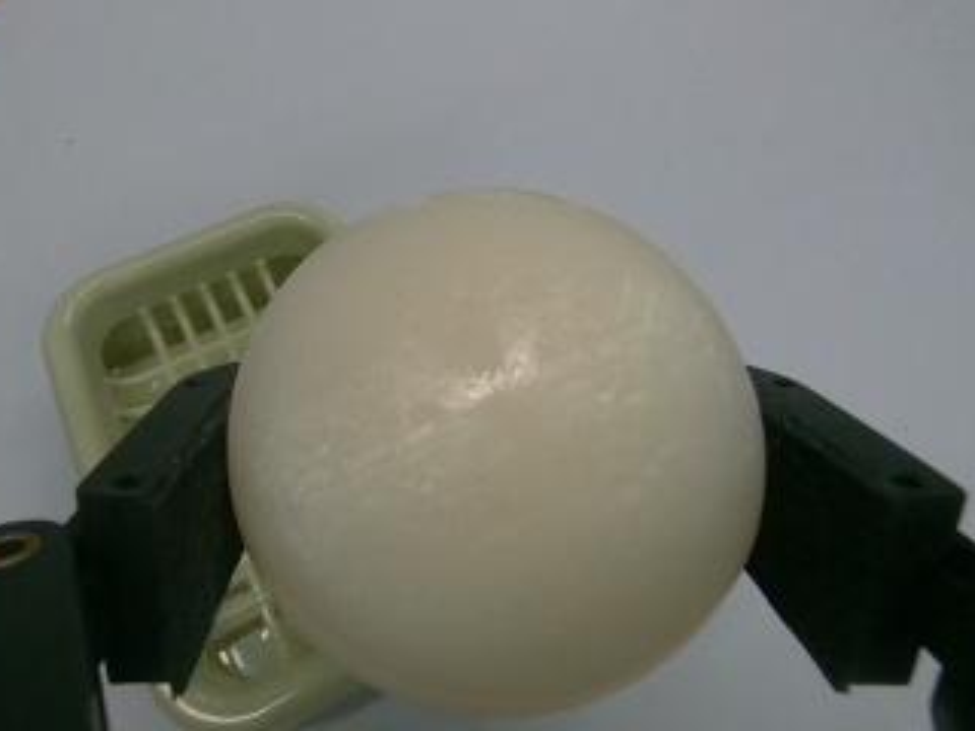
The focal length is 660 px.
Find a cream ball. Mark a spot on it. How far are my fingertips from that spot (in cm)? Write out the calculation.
Where the fingertips would meet: at (464, 409), depth ≈ 11.4 cm
Cream ball: at (495, 427), depth ≈ 6.4 cm
Forward = object depth − fingertip depth = 6.4 − 11.4 = -5.0 cm
Right of the fingertips ≈ -0.1 cm
Down from the fingertips ≈ -0.1 cm
Straight-line distance = √(forward² + right² + down²) = √((-5.0)² + (-0.1)² + (-0.1)²) = 5.0 cm
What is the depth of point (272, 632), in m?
0.16
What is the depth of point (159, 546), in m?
0.07
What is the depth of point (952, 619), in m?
0.06
